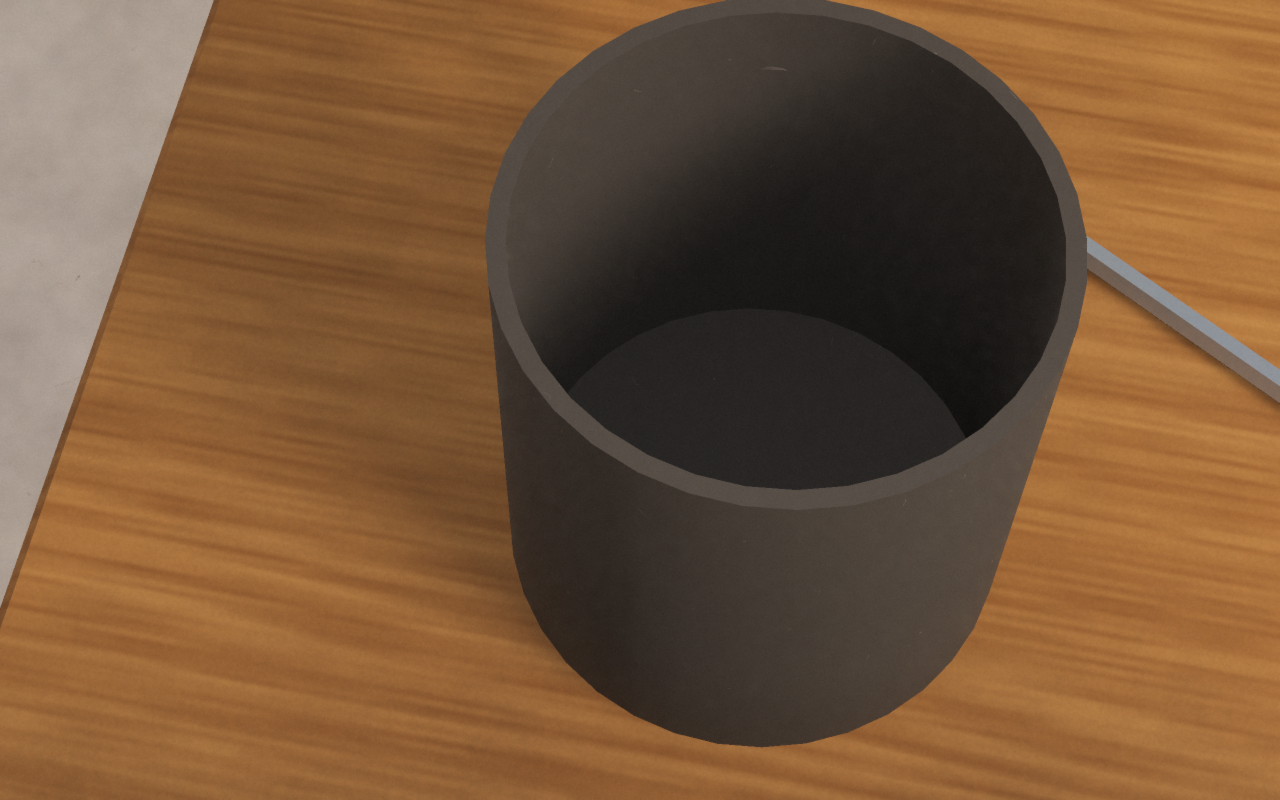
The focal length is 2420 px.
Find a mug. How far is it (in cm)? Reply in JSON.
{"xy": [776, 340], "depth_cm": 44.2}
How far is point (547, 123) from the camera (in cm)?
35.9
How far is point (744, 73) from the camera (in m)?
0.38
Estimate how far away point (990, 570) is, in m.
0.40
